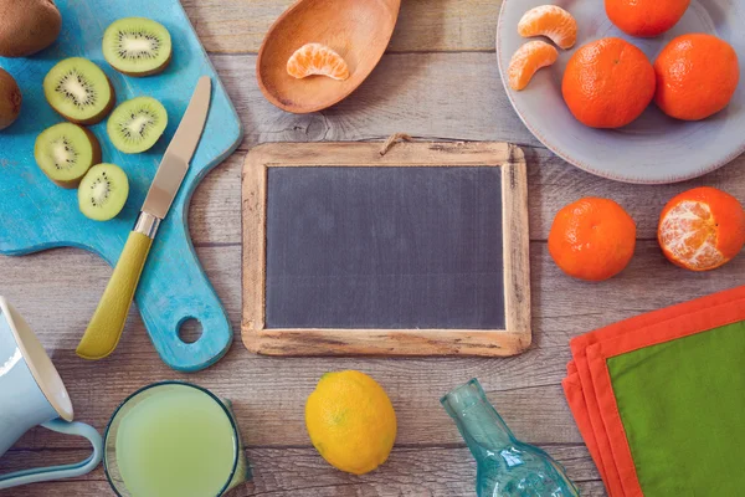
Distance between the halved kiwi near x=78, y=91 and the kiwi slice near x=137, y=46 please
[centimetres] Tell me briefly.
Answer: 5.3 cm or so.
Could you work out the distance between the knife with yellow handle near x=145, y=230 and the whole mandarin near x=592, y=239 (centimetres)? Tell me briefly.
Answer: Roughly 31.1 cm in a straight line.
what is distance of the knife with yellow handle to the camera
[centimetres] Answer in a sentence.
Answer: The knife with yellow handle sits about 69.9 cm away.
camera to the kiwi slice near x=137, y=46 distance pls
[centimetres] Tell me briefly.
Answer: Depth: 71.5 cm.
How far is the halved kiwi near x=78, y=91 from where the picture was taken (centimetres)? Tell me briefly.
Answer: Around 70.8 cm.
camera to point x=410, y=141 distance pls
[centimetres] Tell me briefly.
Answer: Maybe 71.9 cm.
Find the depth of the whole mandarin near x=592, y=239. [centimetres] Answer in a sentence.
Answer: It's about 66.9 cm away.
Give me the depth of point x=391, y=26. [centimetres] Tell me briefly.
Answer: Close to 71.9 cm.
